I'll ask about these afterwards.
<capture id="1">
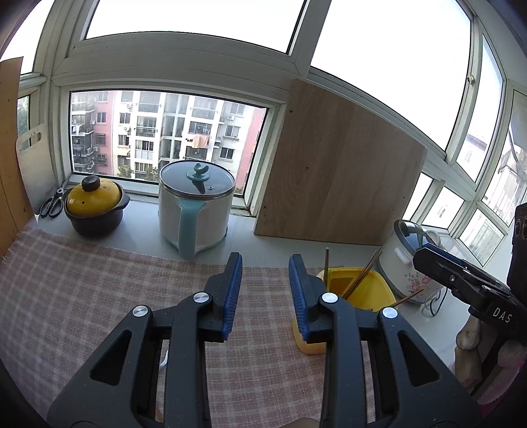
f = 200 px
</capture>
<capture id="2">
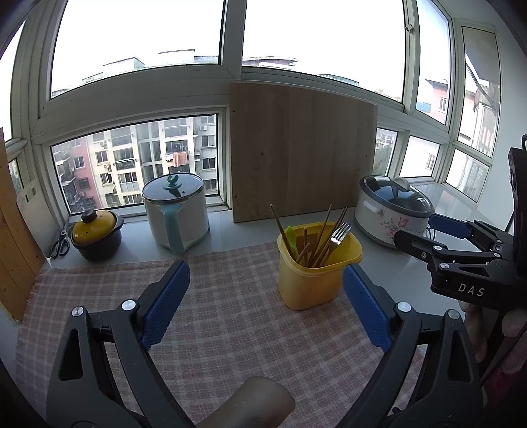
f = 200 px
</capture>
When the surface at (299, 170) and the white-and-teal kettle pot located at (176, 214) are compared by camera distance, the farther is the surface at (299, 170).
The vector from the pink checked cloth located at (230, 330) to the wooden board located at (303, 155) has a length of 51.0 centimetres.
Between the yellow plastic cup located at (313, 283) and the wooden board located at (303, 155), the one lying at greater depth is the wooden board.
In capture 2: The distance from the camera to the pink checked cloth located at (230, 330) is 32.1 centimetres.
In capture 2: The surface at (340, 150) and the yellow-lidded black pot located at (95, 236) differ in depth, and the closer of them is the yellow-lidded black pot located at (95, 236).
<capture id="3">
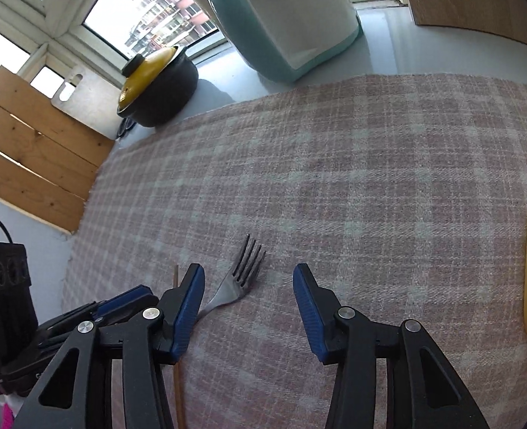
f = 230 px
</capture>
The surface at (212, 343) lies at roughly 15.9 centimetres from the camera.
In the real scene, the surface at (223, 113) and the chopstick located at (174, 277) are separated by 19.8 centimetres, point to point.
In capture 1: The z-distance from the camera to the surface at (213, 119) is 49.9 centimetres.
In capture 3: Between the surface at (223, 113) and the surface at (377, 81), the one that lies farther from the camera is the surface at (223, 113).
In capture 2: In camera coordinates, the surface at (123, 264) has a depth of 41.3 centimetres.
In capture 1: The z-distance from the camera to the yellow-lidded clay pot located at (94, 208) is 31.4 centimetres.
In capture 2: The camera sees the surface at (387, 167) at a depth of 95.6 centimetres.
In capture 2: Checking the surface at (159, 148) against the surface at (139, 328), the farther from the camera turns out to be the surface at (159, 148).
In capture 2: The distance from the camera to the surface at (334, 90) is 62.4 centimetres.
